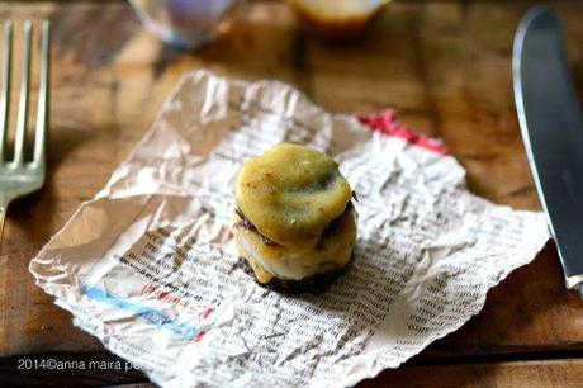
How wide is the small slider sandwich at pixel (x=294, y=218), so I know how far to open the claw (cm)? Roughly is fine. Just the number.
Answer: 5
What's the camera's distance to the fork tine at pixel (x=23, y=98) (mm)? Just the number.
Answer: 474
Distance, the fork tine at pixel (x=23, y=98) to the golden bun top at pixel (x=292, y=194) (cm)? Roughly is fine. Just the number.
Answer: 12
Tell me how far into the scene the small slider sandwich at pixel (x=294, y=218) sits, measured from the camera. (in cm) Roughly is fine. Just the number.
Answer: 40
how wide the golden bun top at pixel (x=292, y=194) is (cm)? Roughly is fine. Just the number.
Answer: 4
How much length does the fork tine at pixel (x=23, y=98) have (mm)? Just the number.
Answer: 52
